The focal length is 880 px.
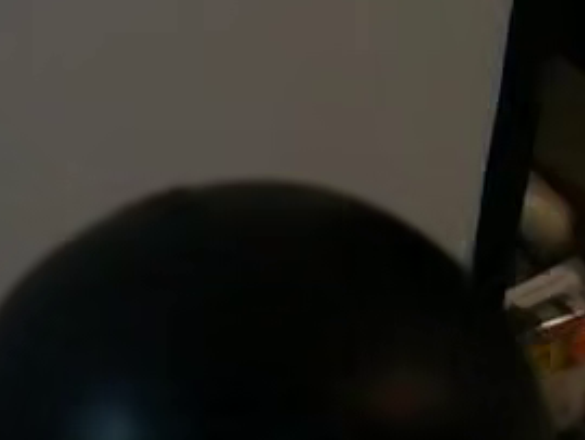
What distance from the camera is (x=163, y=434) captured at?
0.243ft

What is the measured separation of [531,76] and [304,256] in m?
0.491

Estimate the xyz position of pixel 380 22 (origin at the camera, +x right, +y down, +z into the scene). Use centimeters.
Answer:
(4.8, -11.1, 49.7)

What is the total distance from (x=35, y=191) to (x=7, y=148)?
0.031 metres

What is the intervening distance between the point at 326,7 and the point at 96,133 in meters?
0.142

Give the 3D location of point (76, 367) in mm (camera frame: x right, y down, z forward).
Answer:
(-20, 13, 79)

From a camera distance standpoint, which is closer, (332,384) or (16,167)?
(332,384)

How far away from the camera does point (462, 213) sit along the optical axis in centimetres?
60.2

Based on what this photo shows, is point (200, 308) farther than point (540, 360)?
No

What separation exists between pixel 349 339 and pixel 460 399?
12mm

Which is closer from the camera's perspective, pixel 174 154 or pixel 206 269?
pixel 206 269

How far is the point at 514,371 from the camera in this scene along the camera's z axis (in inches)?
3.46

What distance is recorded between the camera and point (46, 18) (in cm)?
42.1

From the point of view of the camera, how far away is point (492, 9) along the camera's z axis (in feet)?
1.708

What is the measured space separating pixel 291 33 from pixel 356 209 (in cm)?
39.8

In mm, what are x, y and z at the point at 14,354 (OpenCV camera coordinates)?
(-30, 15, 94)

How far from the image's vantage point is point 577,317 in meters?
0.880

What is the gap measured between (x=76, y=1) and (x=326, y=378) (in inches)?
15.04

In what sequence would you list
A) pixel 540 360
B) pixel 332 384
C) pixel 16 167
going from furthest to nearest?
pixel 540 360 > pixel 16 167 > pixel 332 384

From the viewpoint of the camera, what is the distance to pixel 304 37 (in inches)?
19.05

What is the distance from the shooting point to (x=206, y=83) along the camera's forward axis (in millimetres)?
476

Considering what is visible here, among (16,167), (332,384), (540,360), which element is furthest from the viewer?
(540,360)

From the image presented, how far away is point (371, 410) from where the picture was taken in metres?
0.078
